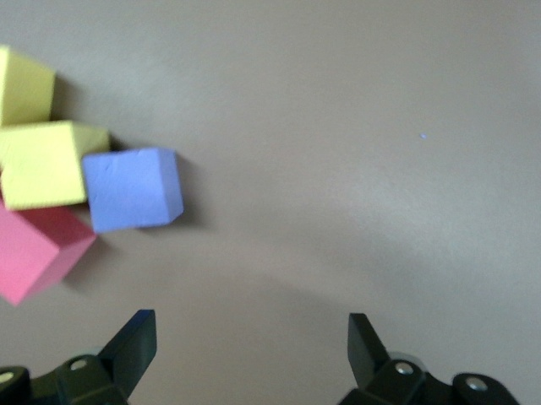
In the wrist-mounted camera's picture, how far above or below the tool's aim does the blue-purple block located at <132, 185> appear (mm)? 70 up
In the gripper frame, how far must I translate up or down so I'm aligned with the red-pink block located at <44, 240> (mm)? 27 up
Could you work out how far sideways the hand has to go to line up with the blue-purple block located at <132, 185> (mm)? 99 left
What translation, sideways and vertical only, points the jaws at the yellow block located at <42, 155> (mm)? 163 left, 93 up
